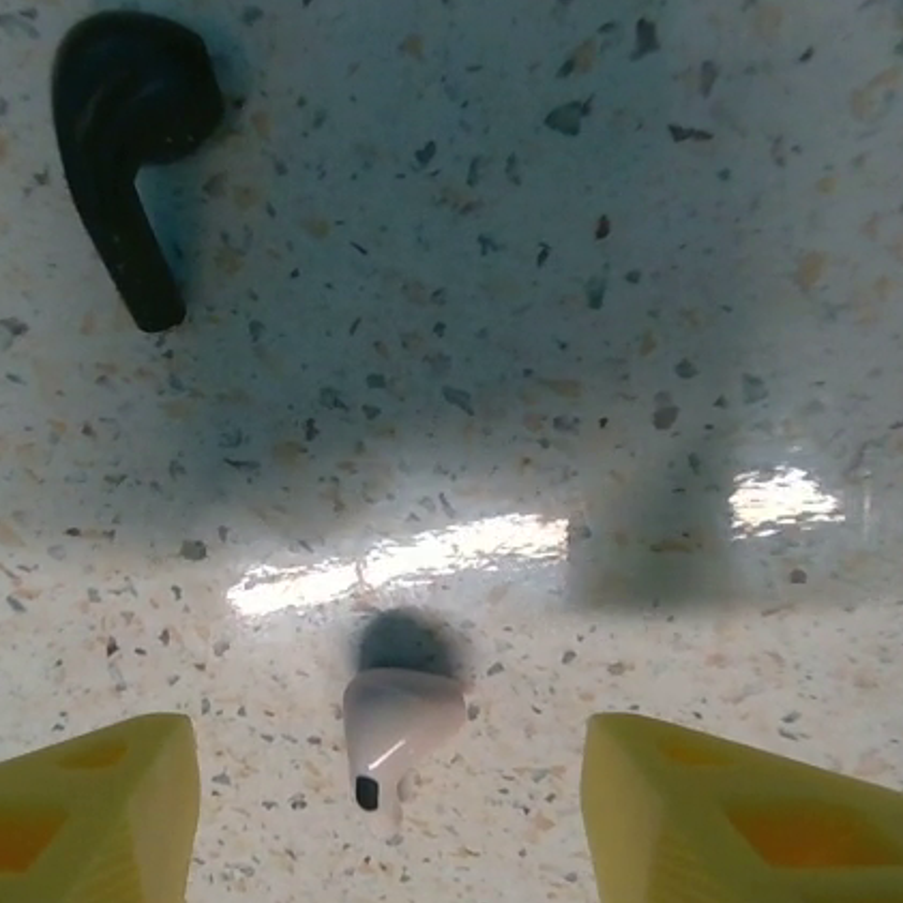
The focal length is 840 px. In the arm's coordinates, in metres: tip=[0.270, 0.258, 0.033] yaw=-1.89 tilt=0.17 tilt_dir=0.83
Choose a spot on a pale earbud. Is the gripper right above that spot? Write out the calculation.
Pale earbud: at (404, 713)
Going straight down, the gripper lands at: (407, 669)
Offset right in the picture ≈ 0.000 m
Offset up in the picture ≈ -0.004 m
Picture right, in the arm's axes = (cos(yaw), sin(yaw)) = (cos(-1.89), sin(-1.89)) = (-0.314, -0.949)
Picture up, in the arm's axes = (-sin(yaw), cos(yaw)) = (0.949, -0.314)
Move = offset right × picture right + offset up × picture up = 0.000 × (-0.314, -0.949) + (-0.004) × (0.949, -0.314) = (-0.004, 0.001) m
Target = tip + move = (0.270, 0.258) + (-0.004, 0.001) = (0.266, 0.259) m
Length of the move = √((-0.004)² + 0.001²) = 0.004 m
Lined up (within 0.02 m)? 0.004 < 0.02, so yes
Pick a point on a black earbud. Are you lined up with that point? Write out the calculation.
Black earbud: at (138, 93)
Going straight down, the gripper lands at: (407, 669)
Offset right in the picture ≈ -0.026 m
Offset up in the picture ≈ 0.068 m
Picture right, in the arm's axes = (cos(yaw), sin(yaw)) = (cos(-1.89), sin(-1.89)) = (-0.314, -0.949)
Picture up, in the arm's axes = (-sin(yaw), cos(yaw)) = (0.949, -0.314)
Move = offset right × picture right + offset up × picture up = -0.026 × (-0.314, -0.949) + 0.068 × (0.949, -0.314) = (0.073, 0.003) m
Target = tip + move = (0.270, 0.258) + (0.073, 0.003) = (0.343, 0.261) m
Length of the move = √(0.073² + 0.003²) = 0.073 m
Lined up (within 0.02 m)? 0.073 ≥ 0.02, so no
